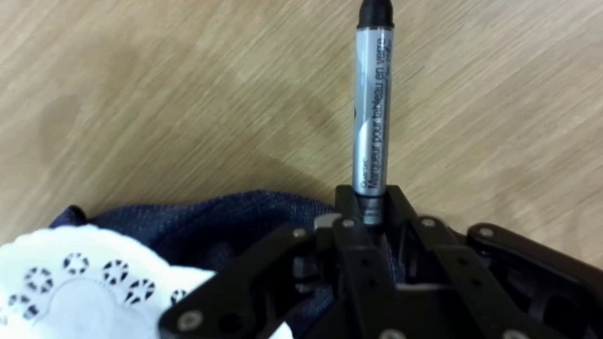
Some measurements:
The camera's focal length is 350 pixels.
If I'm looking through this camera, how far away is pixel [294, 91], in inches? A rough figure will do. The camera is 9 in from pixel [294, 91].
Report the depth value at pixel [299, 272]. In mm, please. Somewhere near 119 mm.
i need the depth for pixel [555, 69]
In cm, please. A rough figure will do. The depth is 21 cm.
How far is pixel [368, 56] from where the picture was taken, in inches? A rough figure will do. I'd say 6 in.
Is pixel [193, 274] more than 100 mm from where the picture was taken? yes
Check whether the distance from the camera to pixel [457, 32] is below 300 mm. yes
